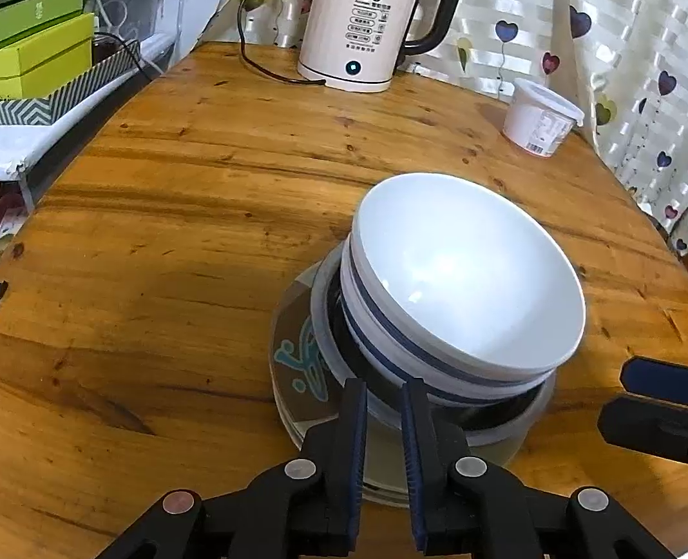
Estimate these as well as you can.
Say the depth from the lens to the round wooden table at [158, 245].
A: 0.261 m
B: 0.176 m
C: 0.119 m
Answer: A: 0.261 m
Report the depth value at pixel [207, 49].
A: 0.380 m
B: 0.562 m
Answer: B: 0.562 m
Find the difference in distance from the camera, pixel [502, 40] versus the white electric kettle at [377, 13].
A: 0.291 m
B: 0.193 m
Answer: B: 0.193 m
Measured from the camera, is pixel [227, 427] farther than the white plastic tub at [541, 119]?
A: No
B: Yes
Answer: A: No
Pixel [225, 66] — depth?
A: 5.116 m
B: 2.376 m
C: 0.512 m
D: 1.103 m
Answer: C: 0.512 m
